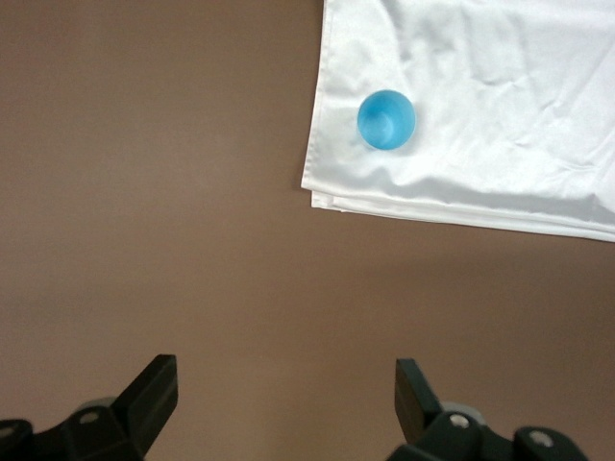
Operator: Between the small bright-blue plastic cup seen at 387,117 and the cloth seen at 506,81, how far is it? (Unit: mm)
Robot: Approx. 214 mm.
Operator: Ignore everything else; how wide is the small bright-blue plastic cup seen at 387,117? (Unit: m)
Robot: Approx. 0.073 m.
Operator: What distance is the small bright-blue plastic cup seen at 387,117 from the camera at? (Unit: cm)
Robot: Approx. 47.1 cm.
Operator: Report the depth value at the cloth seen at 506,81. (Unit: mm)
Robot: Approx. 538 mm.
